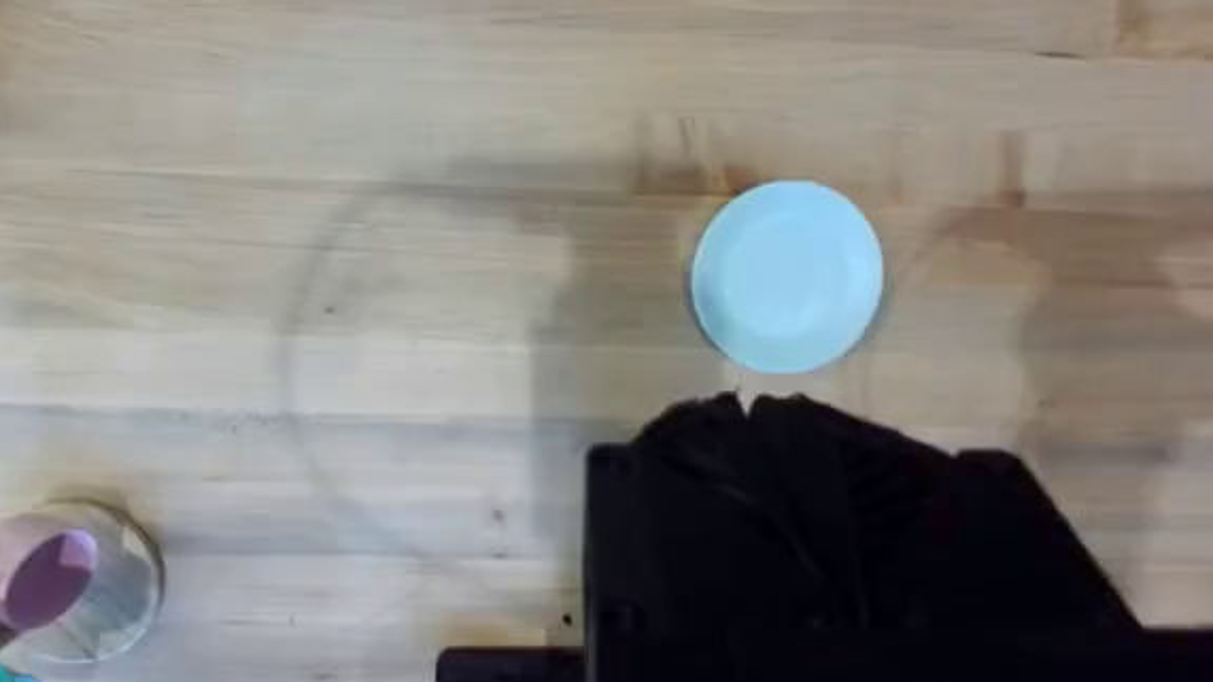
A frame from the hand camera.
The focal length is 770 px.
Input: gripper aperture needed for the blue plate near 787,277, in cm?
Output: 11.5 cm
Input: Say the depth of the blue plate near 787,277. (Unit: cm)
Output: 46.3 cm
